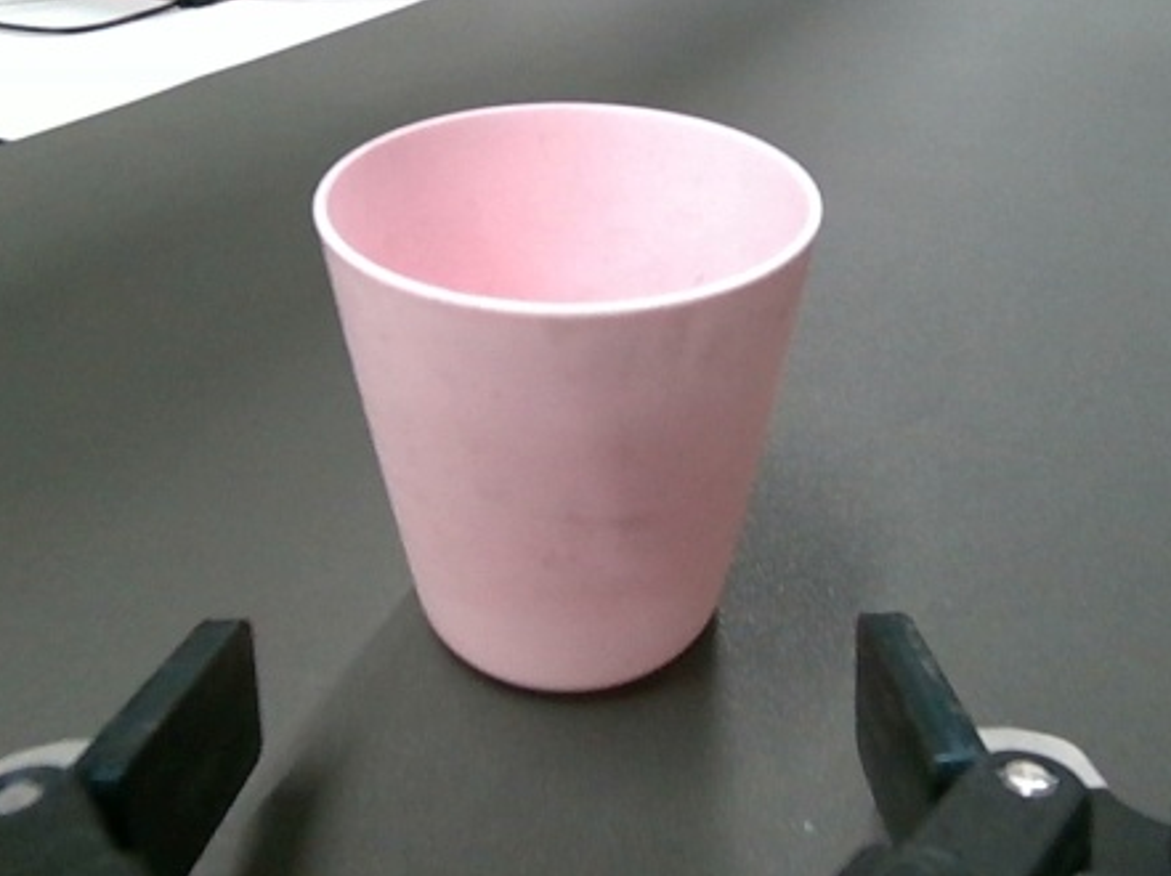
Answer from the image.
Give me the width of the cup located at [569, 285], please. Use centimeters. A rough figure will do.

~6 centimeters

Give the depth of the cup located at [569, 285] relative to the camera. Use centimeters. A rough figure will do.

~19 centimeters

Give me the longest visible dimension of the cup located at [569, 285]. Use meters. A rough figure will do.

~0.10 meters

